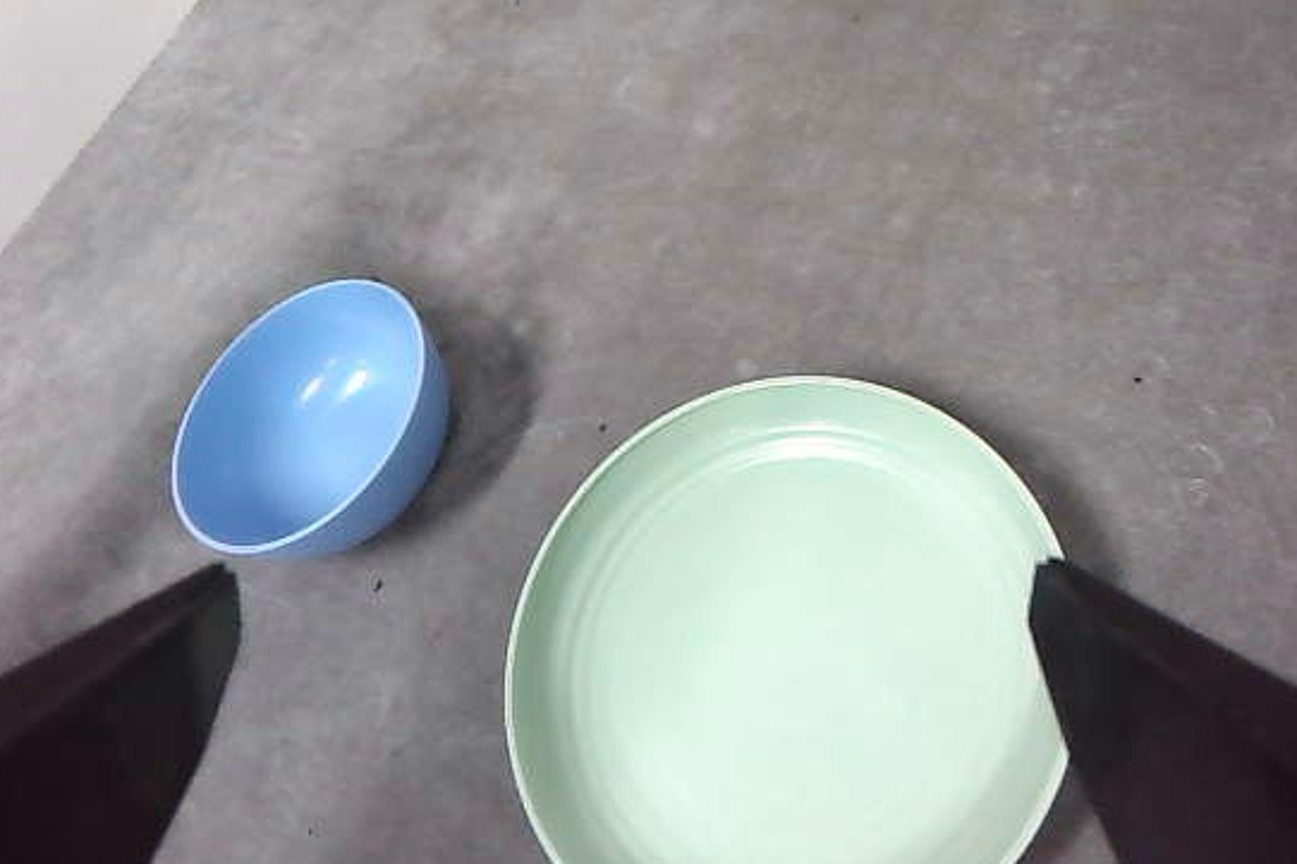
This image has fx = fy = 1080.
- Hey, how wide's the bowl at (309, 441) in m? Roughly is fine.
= 0.13
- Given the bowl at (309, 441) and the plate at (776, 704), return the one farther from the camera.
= bowl
